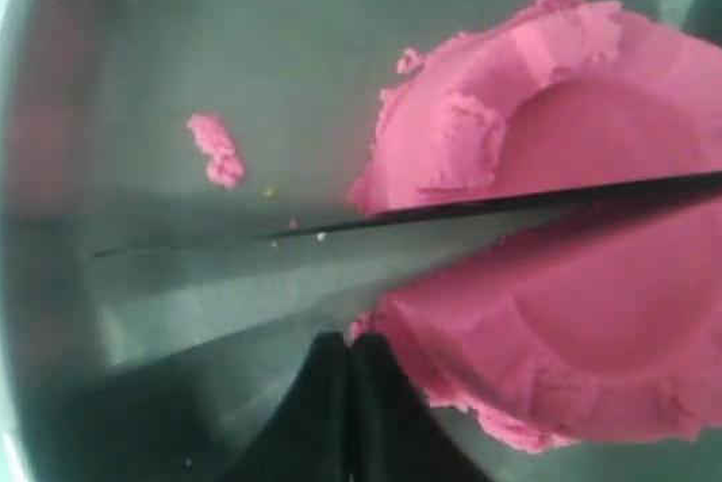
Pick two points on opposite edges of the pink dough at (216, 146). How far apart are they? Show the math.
Actual size ≈ 1.5 cm
Edges: (204, 115), (233, 187)
Apparent size = √((233 - 204)² + (187 - 115)²) = 78 px
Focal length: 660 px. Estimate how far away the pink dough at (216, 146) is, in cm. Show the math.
Distance = focal length × actual size / apparent size = 660 × 1.5 / 78 = 12.7 cm
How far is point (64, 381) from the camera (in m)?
0.113
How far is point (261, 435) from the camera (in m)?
0.083
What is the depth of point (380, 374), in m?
0.098
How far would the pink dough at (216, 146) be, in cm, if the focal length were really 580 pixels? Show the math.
Distance = focal length × actual size / apparent size = 580 × 1.5 / 78 = 11.2 cm
